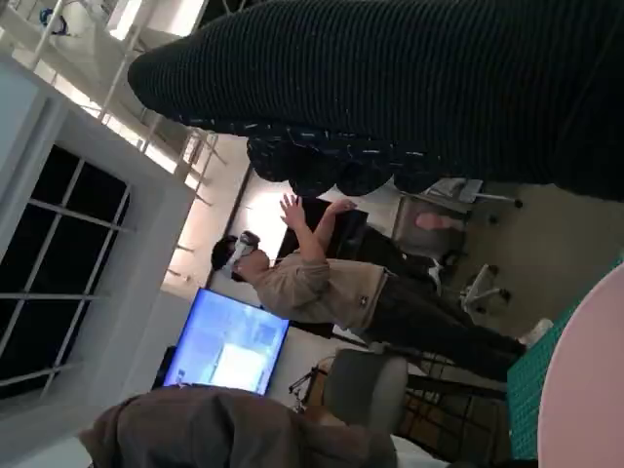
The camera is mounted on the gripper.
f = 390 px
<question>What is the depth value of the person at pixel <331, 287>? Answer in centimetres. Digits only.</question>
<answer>141.7</answer>
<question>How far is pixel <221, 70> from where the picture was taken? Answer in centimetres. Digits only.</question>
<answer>8.3</answer>
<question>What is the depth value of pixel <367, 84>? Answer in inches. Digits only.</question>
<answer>2.9</answer>
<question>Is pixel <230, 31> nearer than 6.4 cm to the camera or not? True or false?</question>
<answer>false</answer>
